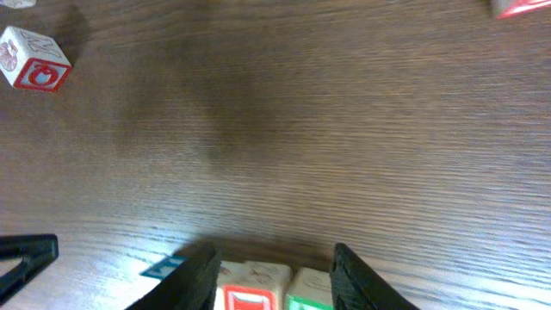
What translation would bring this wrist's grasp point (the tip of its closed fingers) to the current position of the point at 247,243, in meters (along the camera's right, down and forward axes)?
(-0.016, 0.023, 0.085)

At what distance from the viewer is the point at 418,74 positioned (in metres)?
0.141

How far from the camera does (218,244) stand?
0.187m

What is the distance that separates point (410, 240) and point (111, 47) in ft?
0.787

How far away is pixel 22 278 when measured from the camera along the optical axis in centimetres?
13.5

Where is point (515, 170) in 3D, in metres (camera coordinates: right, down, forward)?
(0.114, 0.008, 0.130)

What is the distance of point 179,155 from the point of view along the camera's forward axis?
0.193 metres

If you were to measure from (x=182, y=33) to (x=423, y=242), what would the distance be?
0.634 feet

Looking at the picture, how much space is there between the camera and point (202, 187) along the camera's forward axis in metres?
0.189

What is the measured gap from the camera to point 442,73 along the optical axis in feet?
0.452

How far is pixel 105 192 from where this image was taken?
22.0 cm

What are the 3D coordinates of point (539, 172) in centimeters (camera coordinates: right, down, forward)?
(12.2, 0.9, 12.7)

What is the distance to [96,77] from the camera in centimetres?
21.5

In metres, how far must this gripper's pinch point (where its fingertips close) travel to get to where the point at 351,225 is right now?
0.077

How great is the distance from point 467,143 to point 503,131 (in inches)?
0.61

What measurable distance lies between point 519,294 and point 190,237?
0.186m

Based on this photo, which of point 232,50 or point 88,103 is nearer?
point 232,50

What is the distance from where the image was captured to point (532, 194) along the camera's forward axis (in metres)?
0.128

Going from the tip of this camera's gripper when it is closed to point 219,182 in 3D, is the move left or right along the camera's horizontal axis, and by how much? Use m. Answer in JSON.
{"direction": "left", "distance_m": 0.035}

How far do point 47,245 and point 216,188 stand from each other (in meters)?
0.094

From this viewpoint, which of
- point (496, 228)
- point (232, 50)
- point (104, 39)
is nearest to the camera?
point (496, 228)

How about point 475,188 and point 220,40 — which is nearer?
point 475,188

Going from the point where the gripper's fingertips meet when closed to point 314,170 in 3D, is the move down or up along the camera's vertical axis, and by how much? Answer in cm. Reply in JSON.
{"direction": "up", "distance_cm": 2.5}

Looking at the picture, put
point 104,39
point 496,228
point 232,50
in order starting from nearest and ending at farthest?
point 496,228
point 232,50
point 104,39

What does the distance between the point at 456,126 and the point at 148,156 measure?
19.3 cm

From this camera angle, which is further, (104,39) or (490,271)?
(104,39)

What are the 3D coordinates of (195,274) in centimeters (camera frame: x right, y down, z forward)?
(-2.0, 3.0, 7.0)
